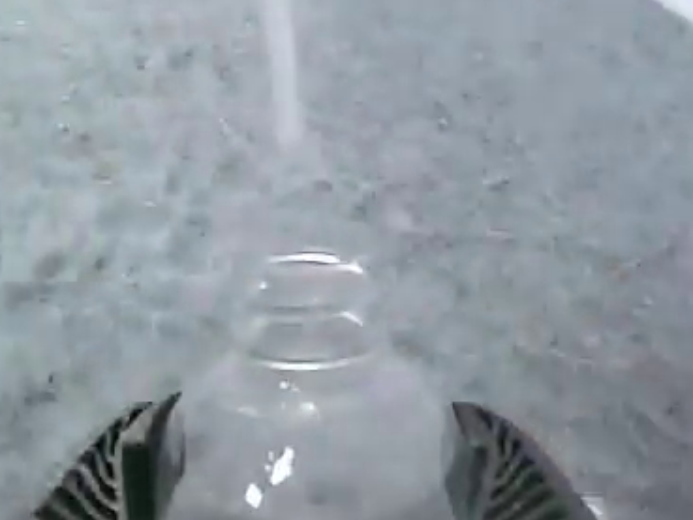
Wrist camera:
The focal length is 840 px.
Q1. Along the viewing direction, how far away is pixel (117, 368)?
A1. 24.9 cm from the camera.

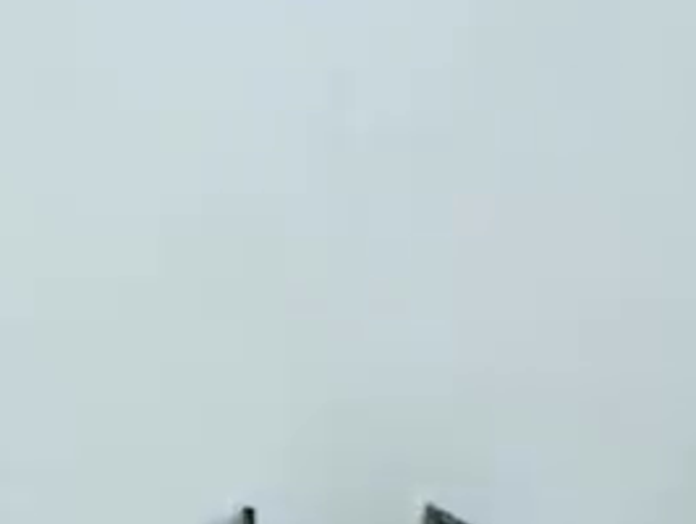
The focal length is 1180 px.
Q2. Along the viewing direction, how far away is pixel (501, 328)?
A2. 50.9 cm from the camera.

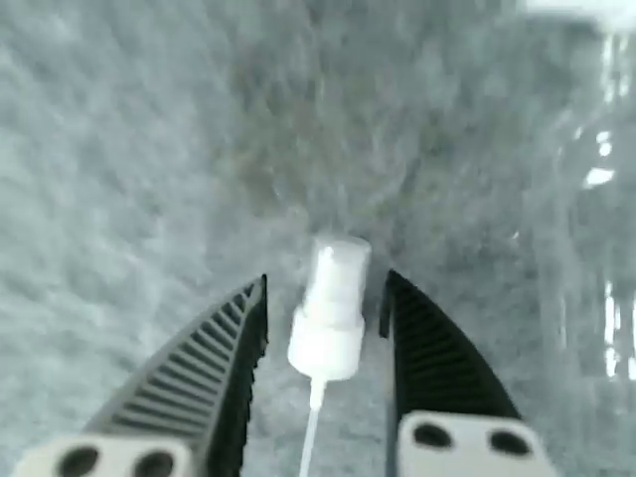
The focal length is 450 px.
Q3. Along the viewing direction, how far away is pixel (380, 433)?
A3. 16.1 cm from the camera.

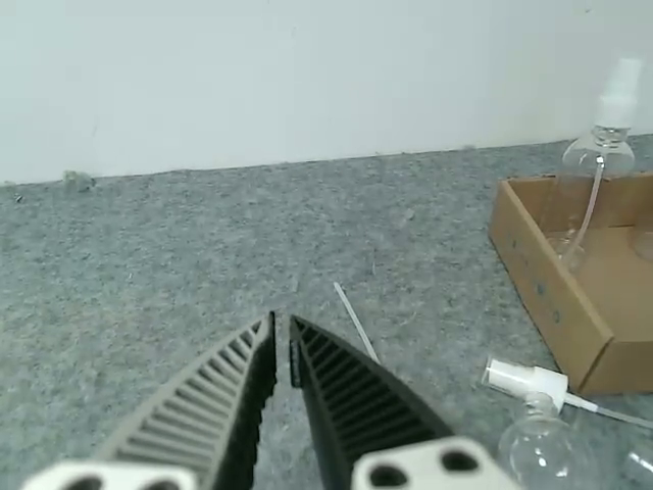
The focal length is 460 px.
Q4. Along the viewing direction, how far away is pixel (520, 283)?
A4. 39.1 cm from the camera.

